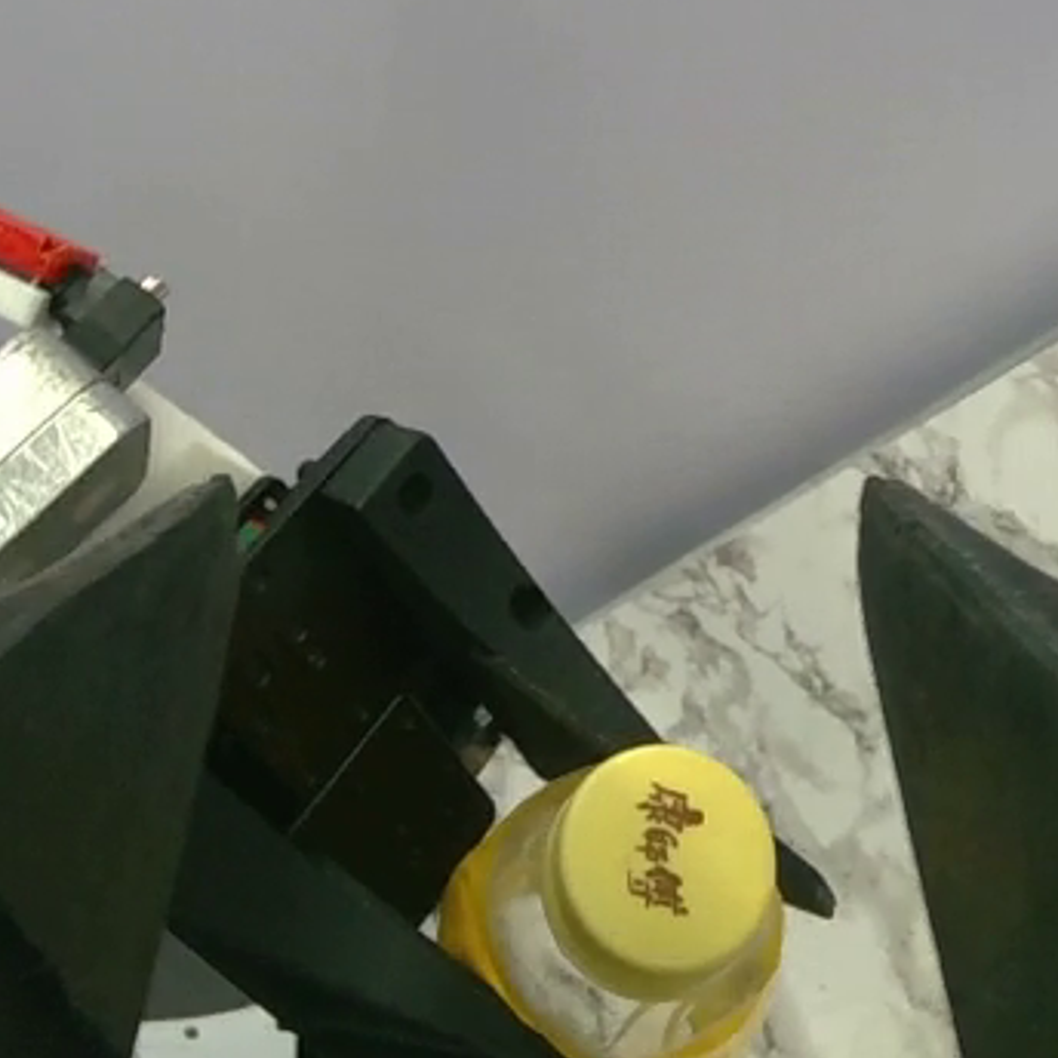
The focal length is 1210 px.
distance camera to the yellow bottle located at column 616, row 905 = 15.0 centimetres
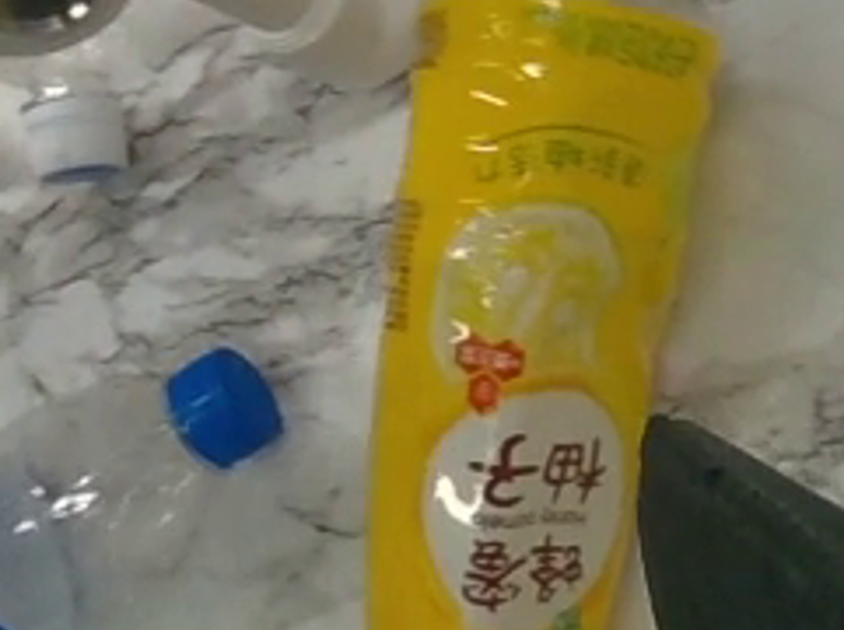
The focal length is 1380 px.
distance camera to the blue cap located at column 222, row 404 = 36.7 centimetres
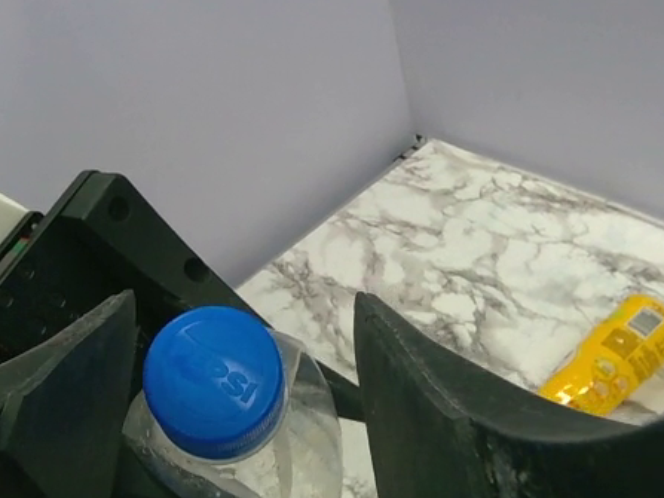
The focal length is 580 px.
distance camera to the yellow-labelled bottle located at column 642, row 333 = 56.5 centimetres
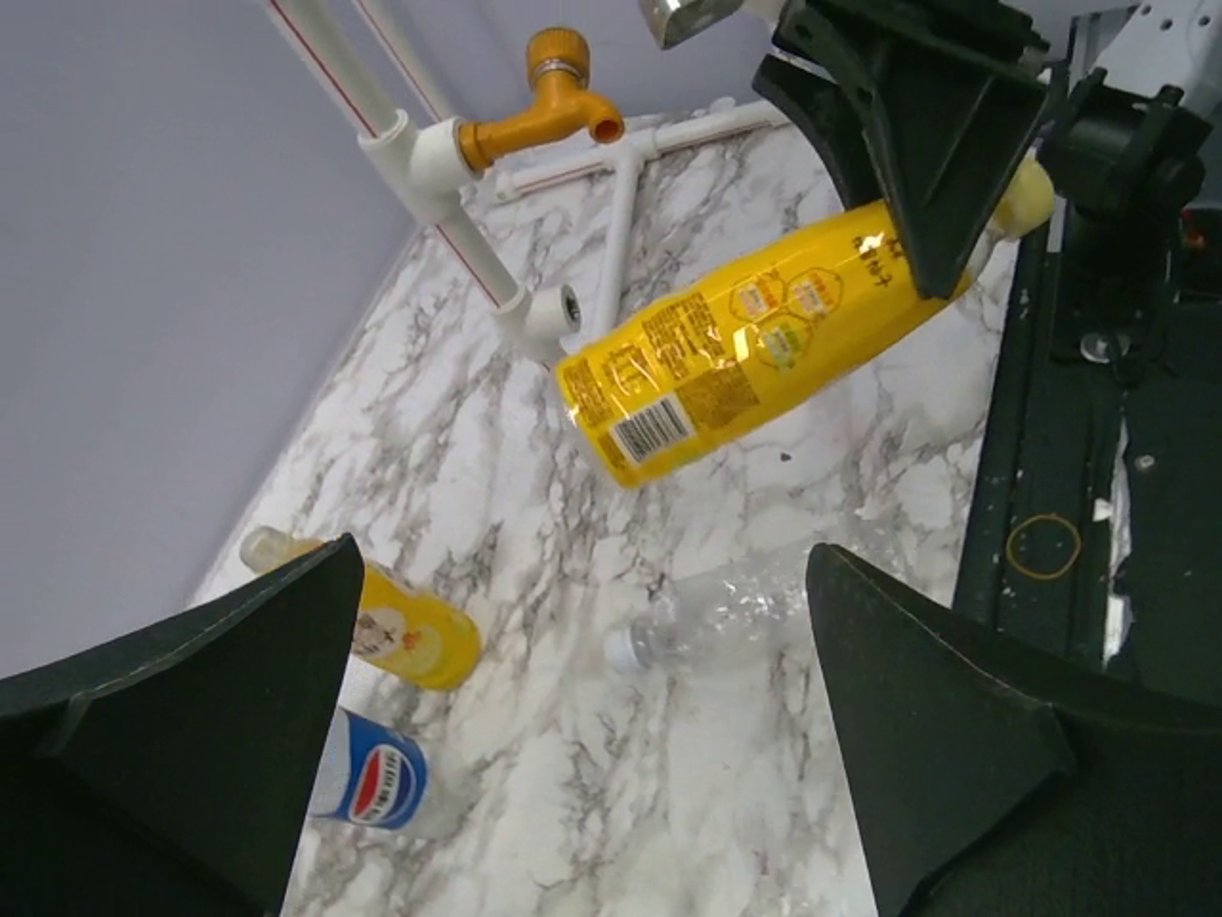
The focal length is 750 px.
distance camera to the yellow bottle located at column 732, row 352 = 30.4 centimetres
